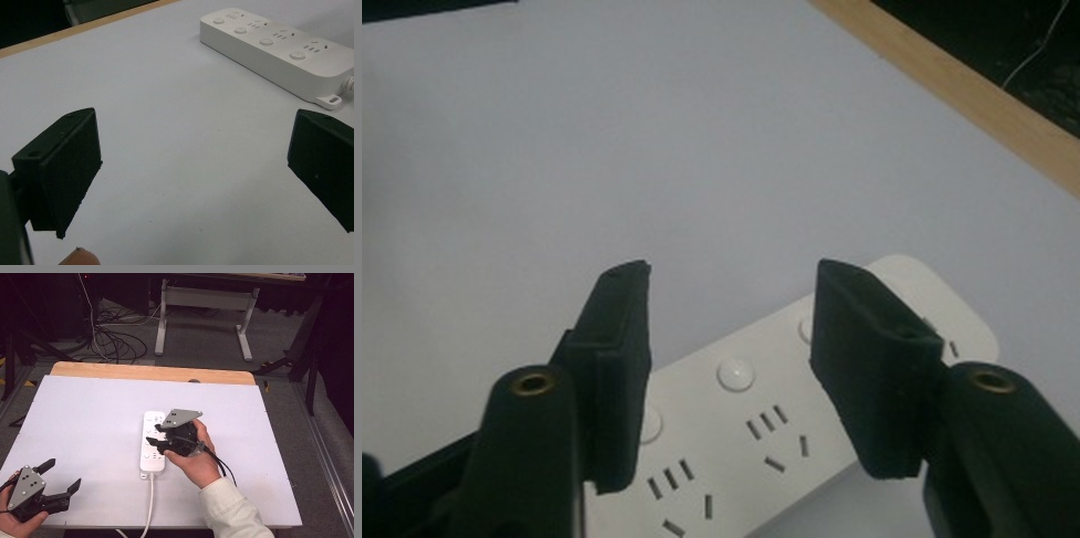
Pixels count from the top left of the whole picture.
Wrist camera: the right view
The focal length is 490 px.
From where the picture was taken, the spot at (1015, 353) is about 26.6cm away.
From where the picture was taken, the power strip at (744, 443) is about 18.4cm away.
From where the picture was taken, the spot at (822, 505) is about 20.6cm away.
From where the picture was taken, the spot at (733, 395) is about 19.4cm away.
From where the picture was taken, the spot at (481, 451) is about 5.4cm away.
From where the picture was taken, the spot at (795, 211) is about 30.7cm away.
